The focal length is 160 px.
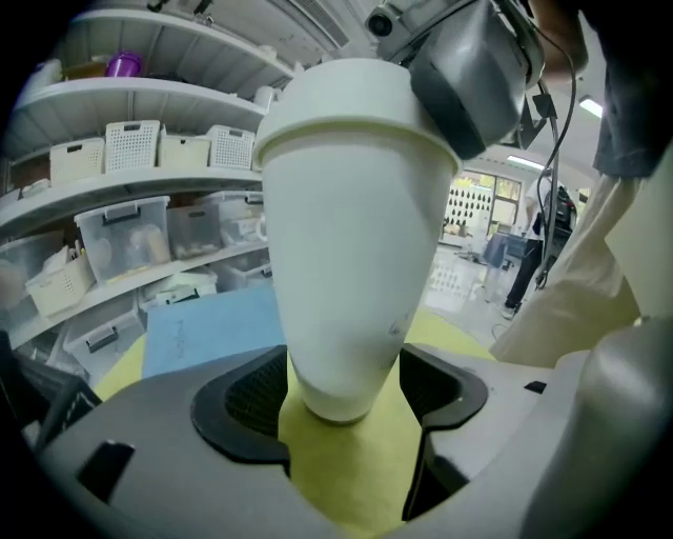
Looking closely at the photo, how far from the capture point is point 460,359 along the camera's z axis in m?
0.07

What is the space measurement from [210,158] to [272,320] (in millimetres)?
920

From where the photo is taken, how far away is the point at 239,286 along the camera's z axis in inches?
34.45

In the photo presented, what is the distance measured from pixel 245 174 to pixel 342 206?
1.04 m

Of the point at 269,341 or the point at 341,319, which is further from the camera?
the point at 269,341

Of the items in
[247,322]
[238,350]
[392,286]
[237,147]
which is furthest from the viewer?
[237,147]

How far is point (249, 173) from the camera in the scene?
0.78 m

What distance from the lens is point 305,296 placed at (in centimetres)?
6.4

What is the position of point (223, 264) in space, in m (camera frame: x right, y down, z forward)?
(-0.742, -0.019, 0.859)

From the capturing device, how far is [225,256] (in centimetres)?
76.6

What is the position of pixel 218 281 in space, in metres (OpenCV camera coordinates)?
(-0.792, 0.088, 0.864)

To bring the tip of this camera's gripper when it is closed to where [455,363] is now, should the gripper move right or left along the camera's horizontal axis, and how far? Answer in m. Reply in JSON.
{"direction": "right", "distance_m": 0.052}

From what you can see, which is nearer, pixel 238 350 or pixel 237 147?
pixel 238 350

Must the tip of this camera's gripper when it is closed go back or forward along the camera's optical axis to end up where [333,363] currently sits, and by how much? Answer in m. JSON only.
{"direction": "back", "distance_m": 0.034}

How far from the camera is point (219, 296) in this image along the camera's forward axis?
22.1 cm

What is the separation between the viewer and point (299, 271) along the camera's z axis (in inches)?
2.36

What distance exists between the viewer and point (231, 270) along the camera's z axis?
0.85 meters

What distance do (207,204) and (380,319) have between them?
90.2 centimetres

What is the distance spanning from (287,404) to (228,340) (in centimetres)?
10.4

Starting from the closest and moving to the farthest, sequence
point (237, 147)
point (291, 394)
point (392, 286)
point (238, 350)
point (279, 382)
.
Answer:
point (392, 286) < point (279, 382) < point (291, 394) < point (238, 350) < point (237, 147)

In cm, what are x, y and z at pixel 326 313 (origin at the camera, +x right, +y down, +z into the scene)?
(-0.7, 1.8, 6.3)

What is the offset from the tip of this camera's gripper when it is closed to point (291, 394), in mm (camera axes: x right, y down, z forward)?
(-57, 70, 17)

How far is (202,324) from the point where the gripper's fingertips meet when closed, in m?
0.20

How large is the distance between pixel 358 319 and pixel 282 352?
2.66 inches

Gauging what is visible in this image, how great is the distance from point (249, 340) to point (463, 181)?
19.121 feet

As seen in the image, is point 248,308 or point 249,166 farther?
point 249,166

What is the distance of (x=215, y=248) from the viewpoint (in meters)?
0.70
